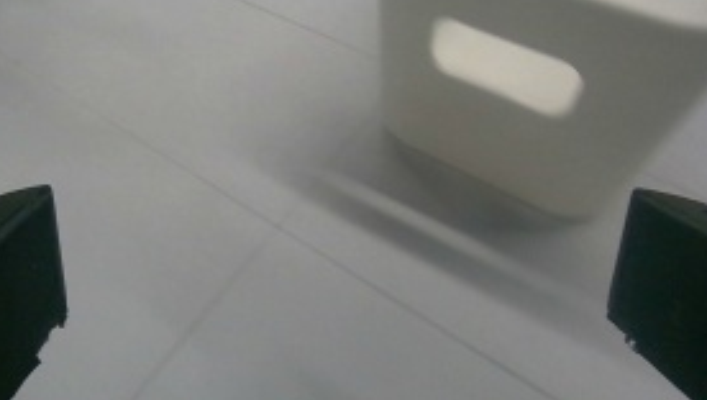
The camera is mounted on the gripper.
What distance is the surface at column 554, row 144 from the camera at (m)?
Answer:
0.170 m.
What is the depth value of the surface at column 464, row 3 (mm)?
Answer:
144 mm.
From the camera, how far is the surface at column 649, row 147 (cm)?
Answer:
16.2 cm.
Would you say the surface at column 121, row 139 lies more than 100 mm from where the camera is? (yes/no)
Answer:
Yes.
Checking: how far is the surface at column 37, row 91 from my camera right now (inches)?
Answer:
9.5 in.
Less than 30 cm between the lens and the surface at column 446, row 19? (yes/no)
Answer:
Yes.
